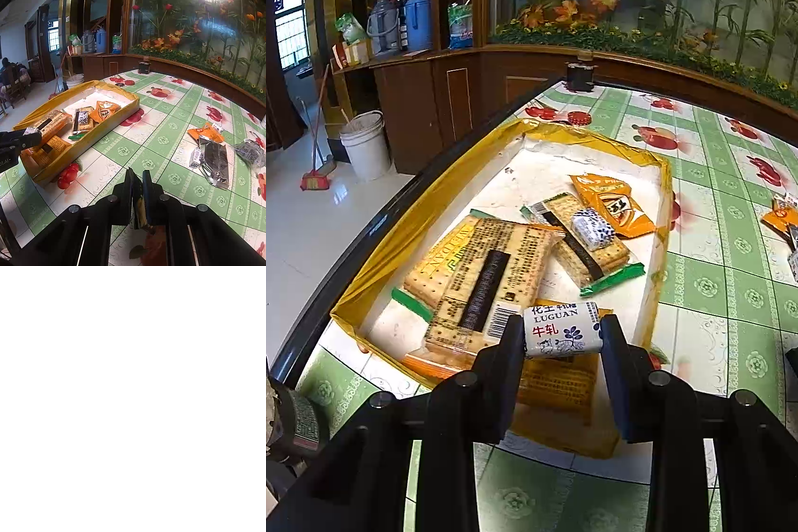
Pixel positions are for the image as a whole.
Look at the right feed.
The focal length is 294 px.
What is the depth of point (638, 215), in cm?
26.2
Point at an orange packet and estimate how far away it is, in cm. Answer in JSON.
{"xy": [614, 208], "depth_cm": 26.6}
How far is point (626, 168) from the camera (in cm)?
32.3
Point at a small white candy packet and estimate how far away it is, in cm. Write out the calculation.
Pixel: (565, 327)
Edge pixels: (525, 333), (599, 325)
Span in pixels = sqrt((599 - 525)^2 + (333 - 325)^2) = 74 px
Actual span: about 3.0 cm
Distance from the camera = focal length * actual span / span in pixels = 294 * 3.0 / 74 = 11.9 cm
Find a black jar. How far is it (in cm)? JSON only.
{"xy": [581, 73], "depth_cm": 53.6}
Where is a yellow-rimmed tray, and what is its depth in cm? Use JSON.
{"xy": [387, 259], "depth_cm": 18.4}
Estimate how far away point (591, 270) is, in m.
0.21
